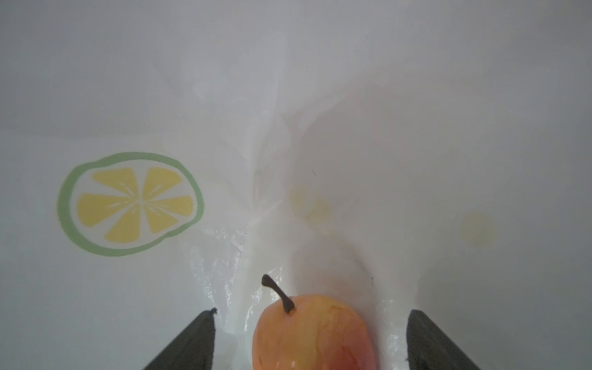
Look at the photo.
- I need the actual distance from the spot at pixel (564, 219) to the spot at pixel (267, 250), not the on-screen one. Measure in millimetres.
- 142 millimetres
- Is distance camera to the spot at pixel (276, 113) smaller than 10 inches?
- yes
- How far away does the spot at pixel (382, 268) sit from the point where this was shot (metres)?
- 0.119 metres
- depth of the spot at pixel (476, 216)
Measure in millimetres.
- 97 millimetres
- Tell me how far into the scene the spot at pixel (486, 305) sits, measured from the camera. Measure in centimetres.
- 9.4 centimetres
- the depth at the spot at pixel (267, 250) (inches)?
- 6.4 inches
